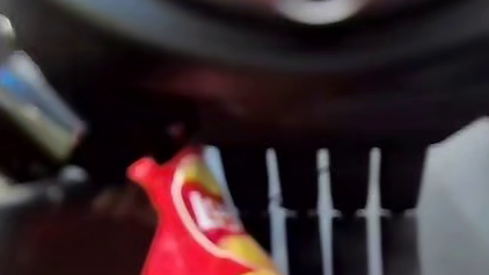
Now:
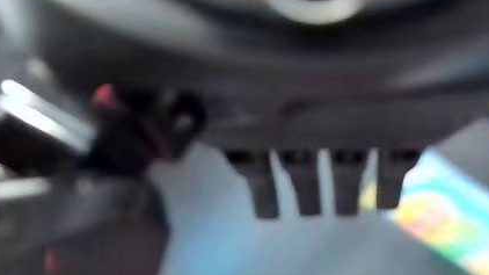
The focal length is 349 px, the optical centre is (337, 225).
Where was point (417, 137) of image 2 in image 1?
on the gripper
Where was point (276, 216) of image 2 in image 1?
moved
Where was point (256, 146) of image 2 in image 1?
on the gripper
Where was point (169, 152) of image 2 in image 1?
on the gripper
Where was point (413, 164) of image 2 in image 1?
on the gripper
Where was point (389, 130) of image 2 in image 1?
on the gripper
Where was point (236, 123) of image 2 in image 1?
on the gripper
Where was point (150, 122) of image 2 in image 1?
on the gripper
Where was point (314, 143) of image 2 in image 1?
on the gripper
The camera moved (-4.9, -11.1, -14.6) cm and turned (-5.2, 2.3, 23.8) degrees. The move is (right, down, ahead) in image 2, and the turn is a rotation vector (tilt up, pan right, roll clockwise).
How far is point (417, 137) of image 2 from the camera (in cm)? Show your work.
Same point in image 1: it moves with the camera, so can't triangulate
Depth by eye ≈ 7.6 cm
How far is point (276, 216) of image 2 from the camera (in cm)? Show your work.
Same point in image 1: it moved, so can't triangulate
Depth by eye ≈ 14.1 cm
